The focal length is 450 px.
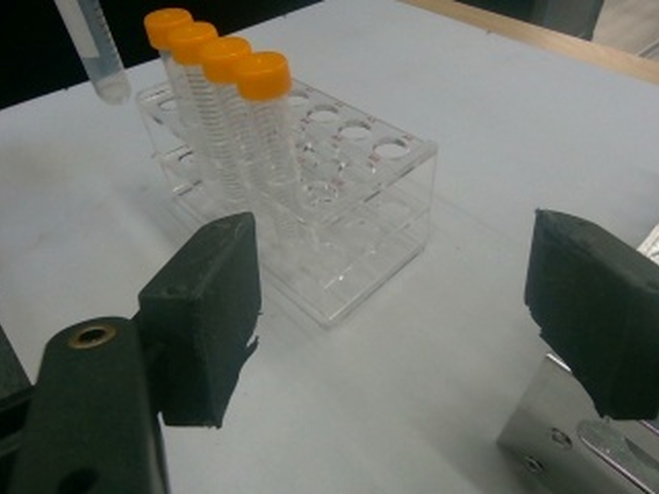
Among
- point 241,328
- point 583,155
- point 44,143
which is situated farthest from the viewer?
point 44,143

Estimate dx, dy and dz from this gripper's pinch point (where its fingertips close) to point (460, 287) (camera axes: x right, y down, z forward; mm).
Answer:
(55, 16, 131)

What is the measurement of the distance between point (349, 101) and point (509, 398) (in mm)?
278

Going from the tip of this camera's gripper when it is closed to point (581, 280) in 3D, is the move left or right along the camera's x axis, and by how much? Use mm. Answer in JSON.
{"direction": "right", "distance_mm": 30}

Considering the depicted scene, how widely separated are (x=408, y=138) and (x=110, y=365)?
0.18 m

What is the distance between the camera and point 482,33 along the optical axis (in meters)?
0.47

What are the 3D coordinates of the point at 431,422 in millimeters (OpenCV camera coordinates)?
(45, 77, 193)

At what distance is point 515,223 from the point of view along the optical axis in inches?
10.73

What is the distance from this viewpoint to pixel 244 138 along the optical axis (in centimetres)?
19.9

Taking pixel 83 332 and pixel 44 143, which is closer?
pixel 83 332

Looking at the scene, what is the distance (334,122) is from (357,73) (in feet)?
0.70

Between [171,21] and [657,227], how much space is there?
22.0 cm

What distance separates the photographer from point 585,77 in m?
0.39

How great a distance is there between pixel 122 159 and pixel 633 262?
1.143 feet

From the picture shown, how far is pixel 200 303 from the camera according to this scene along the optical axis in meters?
0.07

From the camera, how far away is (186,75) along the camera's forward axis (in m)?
0.20

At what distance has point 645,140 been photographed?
1.060ft

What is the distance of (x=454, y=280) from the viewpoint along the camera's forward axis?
24.6cm

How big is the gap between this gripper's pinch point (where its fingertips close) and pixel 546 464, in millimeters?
111

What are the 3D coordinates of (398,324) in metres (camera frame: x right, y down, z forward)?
(0.036, 0.040, 0.229)

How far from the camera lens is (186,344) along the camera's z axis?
72 millimetres

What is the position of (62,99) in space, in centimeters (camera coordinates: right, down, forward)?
(-23.6, -13.1, 41.3)

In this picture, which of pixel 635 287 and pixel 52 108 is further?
pixel 52 108

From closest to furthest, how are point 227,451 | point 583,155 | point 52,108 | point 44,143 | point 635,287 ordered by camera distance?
1. point 635,287
2. point 227,451
3. point 583,155
4. point 44,143
5. point 52,108

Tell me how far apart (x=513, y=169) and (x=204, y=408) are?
291 mm

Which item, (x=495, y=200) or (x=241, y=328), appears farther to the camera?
(x=495, y=200)

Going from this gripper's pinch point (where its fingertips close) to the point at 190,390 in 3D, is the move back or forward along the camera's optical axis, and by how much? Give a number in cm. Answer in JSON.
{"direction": "back", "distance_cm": 3.7}
